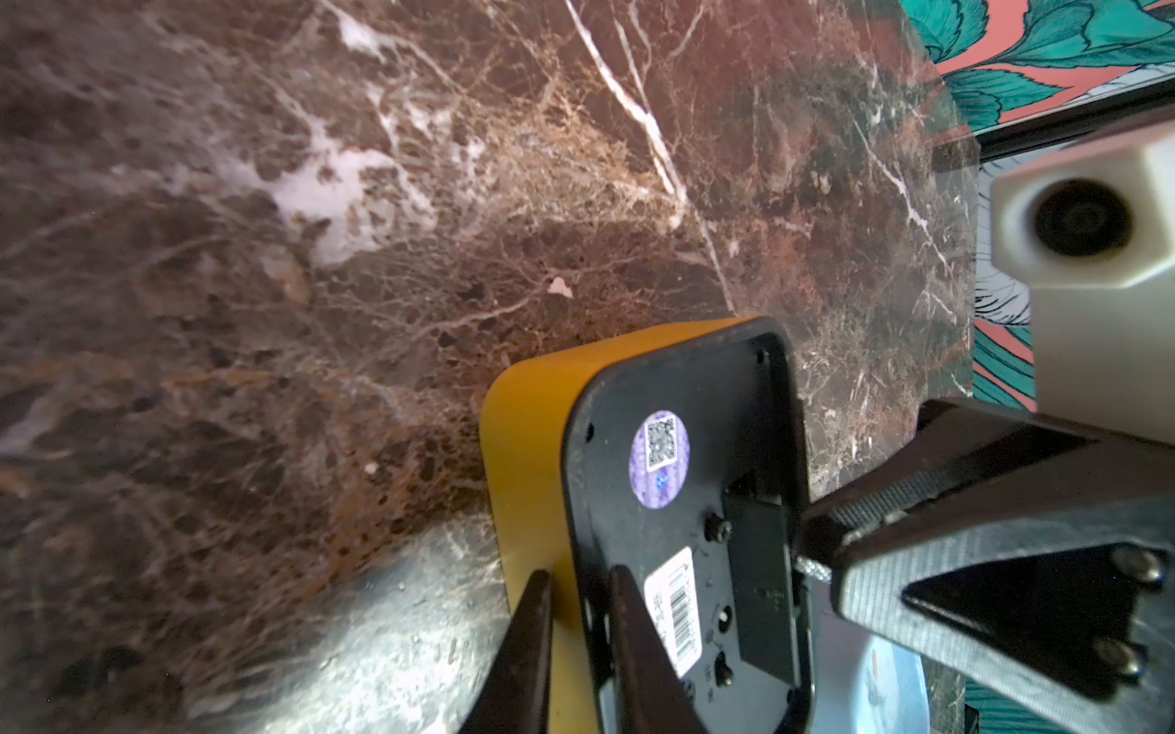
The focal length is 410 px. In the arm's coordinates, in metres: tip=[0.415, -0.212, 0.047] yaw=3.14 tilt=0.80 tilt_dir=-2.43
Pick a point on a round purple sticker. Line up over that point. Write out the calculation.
Round purple sticker: at (658, 460)
Spot straight below the gripper: (577, 589)
Offset right in the image ≈ 0.023 m
Offset up in the image ≈ 0.025 m
Image right, in the arm's axes = (cos(yaw), sin(yaw)) = (cos(3.14), sin(3.14)) = (-1.000, 0.002)
Image up, in the arm's axes = (-sin(yaw), cos(yaw)) = (-0.002, -1.000)
Move = offset right × image right + offset up × image up = 0.023 × (-1.000, 0.002) + 0.025 × (-0.002, -1.000) = (-0.023, -0.025) m
Goal = tip + move = (0.415, -0.212) + (-0.023, -0.025) = (0.392, -0.237) m
Distance to move = √((-0.023)² + (-0.025)²) = 0.034 m
Lined up to begin with (within 0.02 m)? 0.034 ≥ 0.02, so no
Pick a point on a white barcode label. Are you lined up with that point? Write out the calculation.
White barcode label: at (671, 587)
Spot straight below the gripper: (577, 589)
Offset right in the image ≈ 0.029 m
Offset up in the image ≈ -0.007 m
Image right, in the arm's axes = (cos(yaw), sin(yaw)) = (cos(3.14), sin(3.14)) = (-1.000, 0.002)
Image up, in the arm's axes = (-sin(yaw), cos(yaw)) = (-0.002, -1.000)
Move = offset right × image right + offset up × image up = 0.029 × (-1.000, 0.002) + (-0.007) × (-0.002, -1.000) = (-0.029, 0.007) m
Goal = tip + move = (0.415, -0.212) + (-0.029, 0.007) = (0.386, -0.205) m
Distance to move = √((-0.029)² + 0.007²) = 0.030 m
Lined up (within 0.02 m)? 0.030 ≥ 0.02, so no
